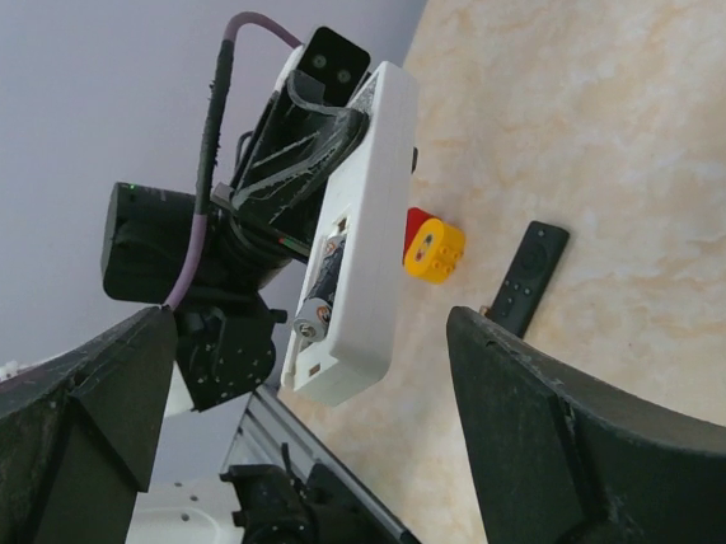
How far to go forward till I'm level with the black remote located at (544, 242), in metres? about 0.22 metres
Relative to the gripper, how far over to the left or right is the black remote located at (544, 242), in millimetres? 192 millimetres right
